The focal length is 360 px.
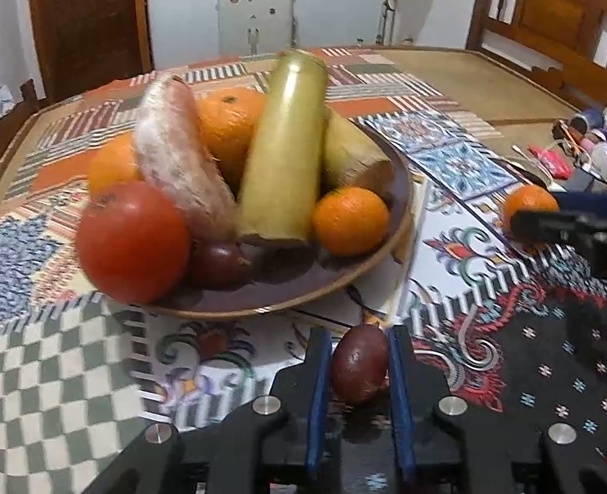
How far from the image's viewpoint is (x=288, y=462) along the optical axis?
0.067m

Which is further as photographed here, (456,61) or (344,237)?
(456,61)

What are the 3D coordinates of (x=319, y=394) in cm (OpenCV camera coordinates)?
(0.3, 3.7, 8.5)

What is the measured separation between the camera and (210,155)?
0.184 metres

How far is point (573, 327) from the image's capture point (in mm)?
145

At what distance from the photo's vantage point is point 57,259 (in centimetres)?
19.8

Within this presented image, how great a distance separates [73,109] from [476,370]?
1.237 m

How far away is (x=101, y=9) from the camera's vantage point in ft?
5.804

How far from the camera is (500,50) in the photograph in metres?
1.244

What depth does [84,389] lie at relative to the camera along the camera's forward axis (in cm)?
13.4

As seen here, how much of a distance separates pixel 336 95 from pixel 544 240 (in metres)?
0.780

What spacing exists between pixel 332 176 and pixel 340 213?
0.035 metres

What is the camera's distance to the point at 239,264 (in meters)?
0.159

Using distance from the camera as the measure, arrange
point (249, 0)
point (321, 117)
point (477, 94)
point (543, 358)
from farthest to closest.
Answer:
1. point (249, 0)
2. point (477, 94)
3. point (321, 117)
4. point (543, 358)

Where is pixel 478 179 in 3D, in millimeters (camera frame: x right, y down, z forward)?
(128, -51, 241)

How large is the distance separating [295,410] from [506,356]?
0.363 feet

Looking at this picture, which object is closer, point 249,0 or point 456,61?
point 456,61

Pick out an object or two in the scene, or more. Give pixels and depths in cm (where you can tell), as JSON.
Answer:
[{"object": "small dark red fruit", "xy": [360, 363], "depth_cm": 11.0}, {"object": "tomato", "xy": [132, 242], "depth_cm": 11.8}, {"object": "brown fruit bowl", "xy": [367, 267]}]
